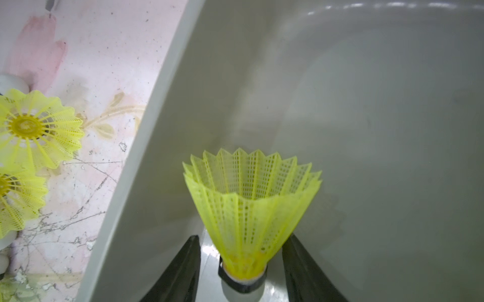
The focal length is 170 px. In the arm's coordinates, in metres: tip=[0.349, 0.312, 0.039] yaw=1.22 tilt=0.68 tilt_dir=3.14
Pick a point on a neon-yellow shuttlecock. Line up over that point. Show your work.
Neon-yellow shuttlecock: pixel (248, 209)
Spot straight below the gripper: (240, 244)
Error right in the image ≈ 0.012 m
Error up in the image ≈ 0.022 m
Image right, in the arm's axes = (cos(yaw), sin(yaw)) = (cos(1.22), sin(1.22)) = (0.344, 0.939)
Image up, in the arm's axes = (-sin(yaw), cos(yaw)) = (-0.939, 0.344)
Move = error right × image right + error up × image up = 0.012 × (0.344, 0.939) + 0.022 × (-0.939, 0.344) = (-0.017, 0.019) m
Goal = tip + move = (0.349, 0.312) + (-0.017, 0.019) = (0.332, 0.331) m
Length of the move = √((-0.017)² + 0.019²) = 0.025 m
Lined up to begin with (within 0.02 m)? 0.025 ≥ 0.02, so no
